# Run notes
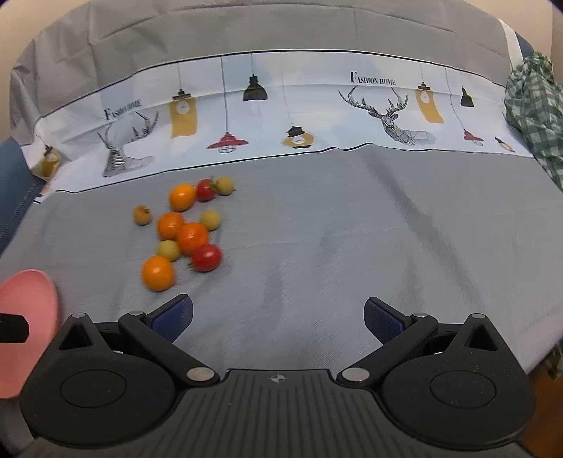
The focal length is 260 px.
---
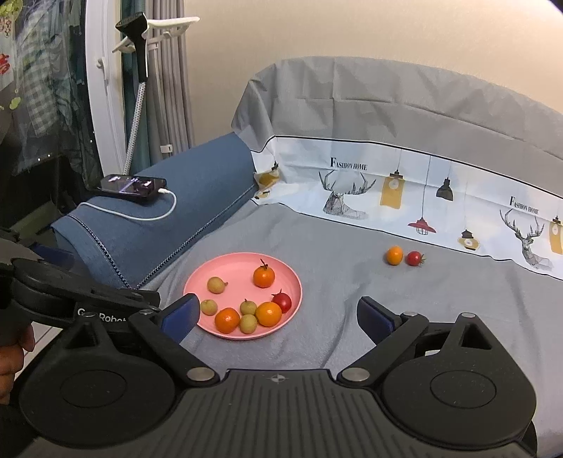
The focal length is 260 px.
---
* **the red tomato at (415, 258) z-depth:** 49.8 cm
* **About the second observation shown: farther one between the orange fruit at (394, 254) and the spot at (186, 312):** the orange fruit at (394, 254)
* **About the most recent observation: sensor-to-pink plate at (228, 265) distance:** 49.6 cm
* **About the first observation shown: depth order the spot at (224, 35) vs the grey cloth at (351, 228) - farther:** the spot at (224, 35)
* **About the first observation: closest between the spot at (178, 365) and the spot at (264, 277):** the spot at (178, 365)
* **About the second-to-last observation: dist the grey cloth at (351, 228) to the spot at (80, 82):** 66.4 cm
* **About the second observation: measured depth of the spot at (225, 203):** 64.4 cm
